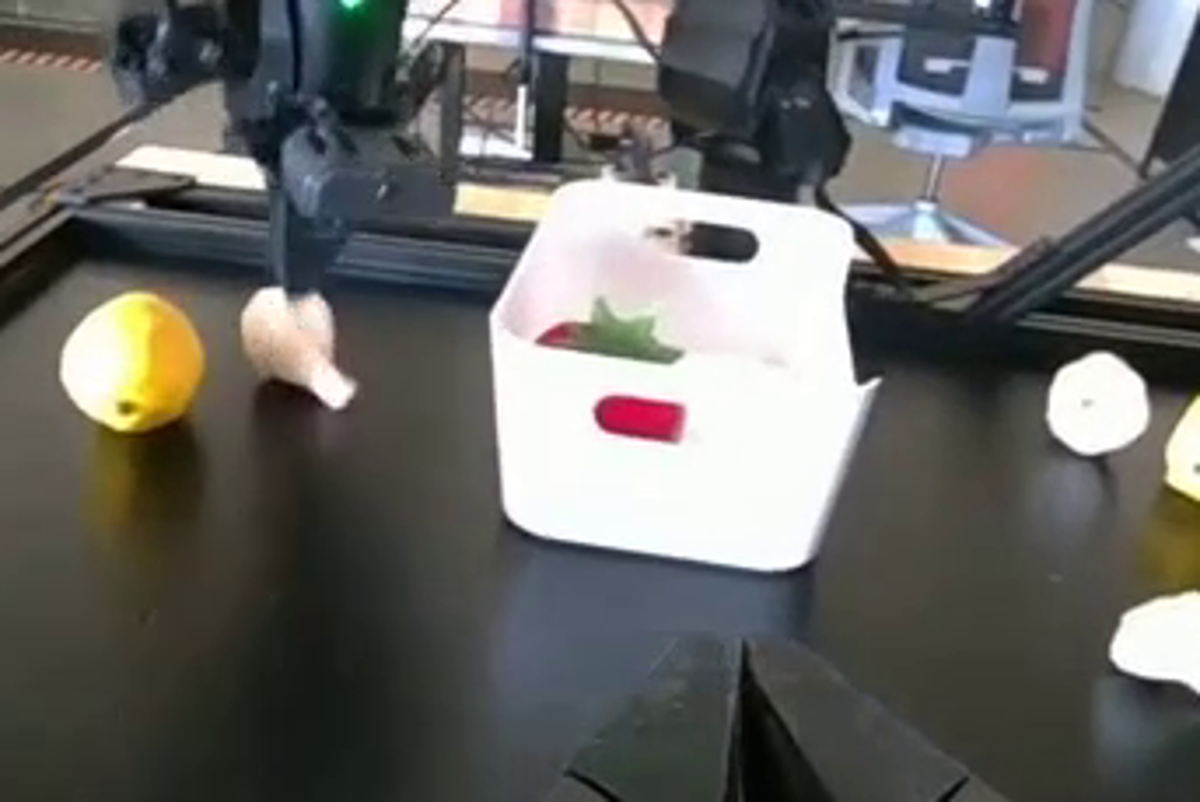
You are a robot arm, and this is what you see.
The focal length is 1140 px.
<question>How broad is the lemon at x=131, y=362? [inches]</question>
<answer>Just about 2.1 in.</answer>
